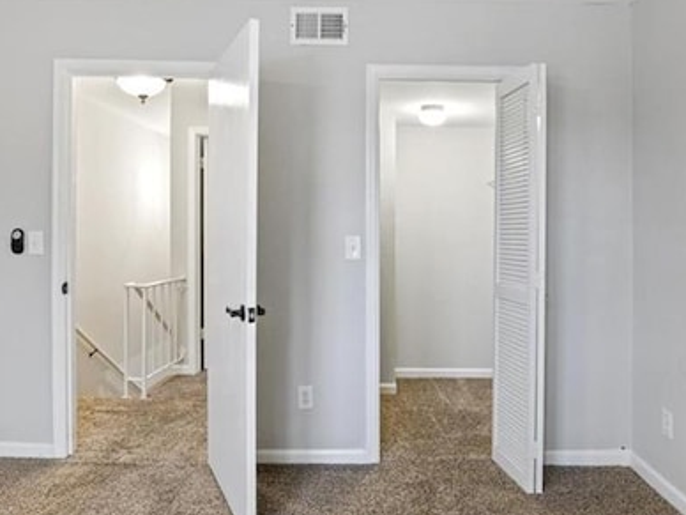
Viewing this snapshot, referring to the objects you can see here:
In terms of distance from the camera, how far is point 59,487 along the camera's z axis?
2.97m

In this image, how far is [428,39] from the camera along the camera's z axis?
10.4ft

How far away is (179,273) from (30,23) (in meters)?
2.71

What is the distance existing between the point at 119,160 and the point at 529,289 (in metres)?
4.31

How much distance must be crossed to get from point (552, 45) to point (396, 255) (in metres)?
2.66

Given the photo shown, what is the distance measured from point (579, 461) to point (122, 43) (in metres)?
3.22

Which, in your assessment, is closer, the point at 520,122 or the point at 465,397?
the point at 520,122

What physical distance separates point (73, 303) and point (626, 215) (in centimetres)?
295

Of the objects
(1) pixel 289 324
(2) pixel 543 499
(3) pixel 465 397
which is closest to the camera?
(2) pixel 543 499

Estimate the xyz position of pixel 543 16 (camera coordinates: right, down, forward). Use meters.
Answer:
(1.06, -1.26, 3.15)

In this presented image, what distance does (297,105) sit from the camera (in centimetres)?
321

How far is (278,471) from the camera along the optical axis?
3.15m

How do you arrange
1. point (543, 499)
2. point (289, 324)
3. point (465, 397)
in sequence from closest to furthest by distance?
1. point (543, 499)
2. point (289, 324)
3. point (465, 397)

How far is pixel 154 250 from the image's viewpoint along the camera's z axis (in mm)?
6596

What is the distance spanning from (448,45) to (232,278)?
5.47 feet

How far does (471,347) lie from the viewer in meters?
5.46

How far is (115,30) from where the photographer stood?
326cm

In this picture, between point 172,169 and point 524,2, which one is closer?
point 524,2

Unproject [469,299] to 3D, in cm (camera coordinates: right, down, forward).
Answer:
(114, 38, 549)

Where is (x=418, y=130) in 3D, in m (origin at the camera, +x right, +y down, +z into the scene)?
(0.68, -1.14, 5.48)

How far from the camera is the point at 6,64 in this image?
3316 millimetres

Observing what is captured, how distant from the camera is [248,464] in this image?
7.89 feet

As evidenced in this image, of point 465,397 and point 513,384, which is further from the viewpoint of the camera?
point 465,397
